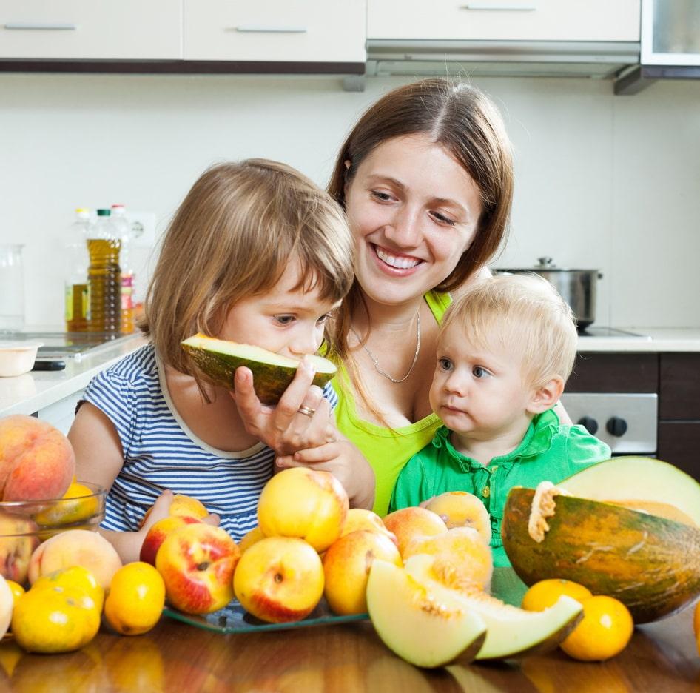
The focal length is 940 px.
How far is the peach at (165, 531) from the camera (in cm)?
72.3
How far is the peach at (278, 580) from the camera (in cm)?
64.7
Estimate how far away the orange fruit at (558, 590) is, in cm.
65.4
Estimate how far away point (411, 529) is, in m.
0.77
